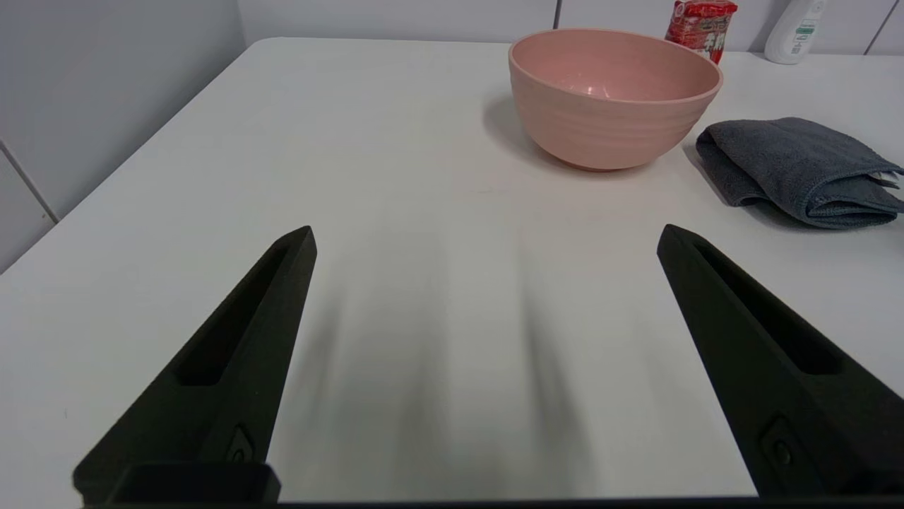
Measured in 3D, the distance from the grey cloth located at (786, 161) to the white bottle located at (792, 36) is 356 mm.
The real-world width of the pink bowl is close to 127 mm.
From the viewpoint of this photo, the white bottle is 532 mm away.
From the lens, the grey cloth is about 297 mm away.
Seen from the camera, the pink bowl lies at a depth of 280 mm.
